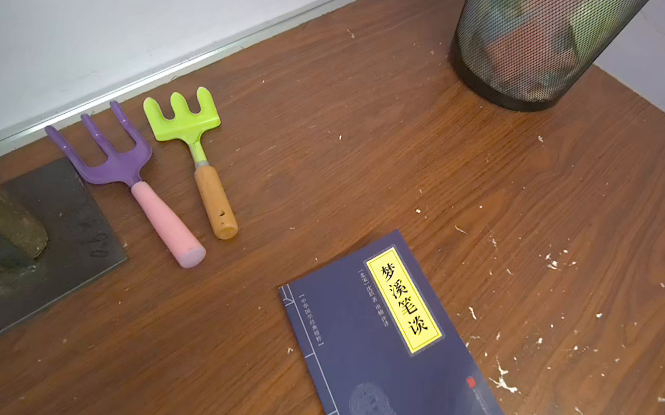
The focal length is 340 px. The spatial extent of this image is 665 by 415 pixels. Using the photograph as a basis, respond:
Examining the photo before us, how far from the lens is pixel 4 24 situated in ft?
1.267

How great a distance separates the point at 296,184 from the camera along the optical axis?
0.398 meters

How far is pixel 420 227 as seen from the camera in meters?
0.378

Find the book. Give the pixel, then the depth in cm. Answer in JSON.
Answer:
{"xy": [393, 369], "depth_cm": 29.6}

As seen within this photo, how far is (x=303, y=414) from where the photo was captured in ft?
0.923

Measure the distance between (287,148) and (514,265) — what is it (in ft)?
0.944

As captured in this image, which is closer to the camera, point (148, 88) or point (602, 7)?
point (602, 7)

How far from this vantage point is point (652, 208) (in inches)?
16.25

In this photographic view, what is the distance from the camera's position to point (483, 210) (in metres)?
0.395

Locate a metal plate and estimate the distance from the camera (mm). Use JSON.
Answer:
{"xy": [15, 251], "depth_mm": 314}

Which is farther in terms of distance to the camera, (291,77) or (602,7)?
(291,77)

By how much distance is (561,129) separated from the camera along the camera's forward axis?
0.472 metres

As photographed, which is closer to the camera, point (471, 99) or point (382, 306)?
point (382, 306)

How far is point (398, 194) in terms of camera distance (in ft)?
1.309

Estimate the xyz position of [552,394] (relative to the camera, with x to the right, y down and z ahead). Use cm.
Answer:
(20.8, 16.4, 29.7)

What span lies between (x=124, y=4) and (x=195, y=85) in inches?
4.13

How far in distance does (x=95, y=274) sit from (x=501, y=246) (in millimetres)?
411

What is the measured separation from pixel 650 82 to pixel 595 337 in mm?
455

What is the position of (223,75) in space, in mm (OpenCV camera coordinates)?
(-140, -160, 479)
